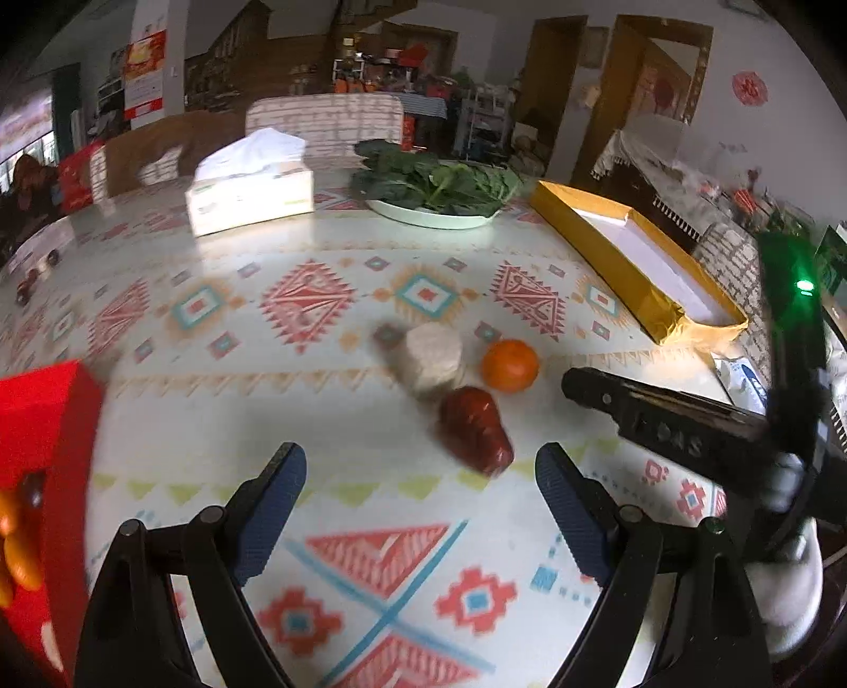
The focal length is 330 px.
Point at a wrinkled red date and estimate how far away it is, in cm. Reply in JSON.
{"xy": [471, 431], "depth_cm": 14.3}
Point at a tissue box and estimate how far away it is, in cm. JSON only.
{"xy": [222, 204], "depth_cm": 25.8}
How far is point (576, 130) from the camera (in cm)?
205.5
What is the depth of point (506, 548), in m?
0.131
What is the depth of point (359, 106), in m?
0.631
